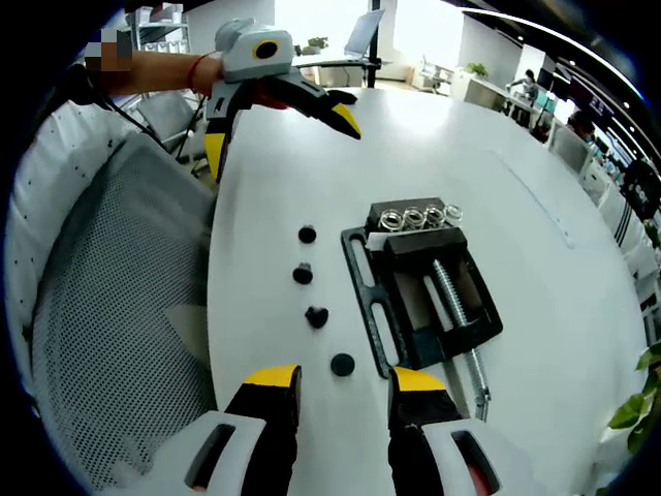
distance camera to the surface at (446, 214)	0.186 m.
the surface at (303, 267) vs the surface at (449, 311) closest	The surface at (449, 311).
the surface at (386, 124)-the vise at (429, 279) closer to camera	The vise at (429, 279).
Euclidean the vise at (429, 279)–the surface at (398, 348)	0.070 m.
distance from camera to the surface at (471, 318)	0.158 m.
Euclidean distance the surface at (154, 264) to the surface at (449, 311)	0.285 m.
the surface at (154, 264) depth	0.169 m.
